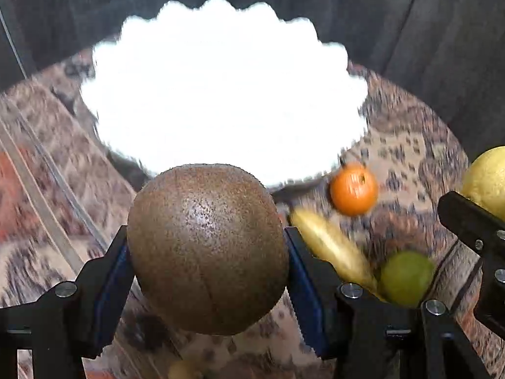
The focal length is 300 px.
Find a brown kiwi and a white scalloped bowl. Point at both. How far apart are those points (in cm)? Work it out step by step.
Brown kiwi: pixel (207, 249), depth ~ 8.5 cm
White scalloped bowl: pixel (222, 90), depth ~ 34.9 cm
Gap across the image ~ 10.5 cm
Depth gap = 34.9 - 8.5 = 26.4 cm
Total distance = sqrt(gap across the image**2 + depth gap**2) = sqrt(10.5**2 + 26.4**2) = 28.4 cm
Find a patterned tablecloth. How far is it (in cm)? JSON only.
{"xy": [16, 215], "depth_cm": 25.0}
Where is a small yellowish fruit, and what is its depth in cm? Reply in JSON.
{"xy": [185, 374], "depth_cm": 16.8}
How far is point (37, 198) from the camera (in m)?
0.264
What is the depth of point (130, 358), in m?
0.185
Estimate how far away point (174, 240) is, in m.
0.087
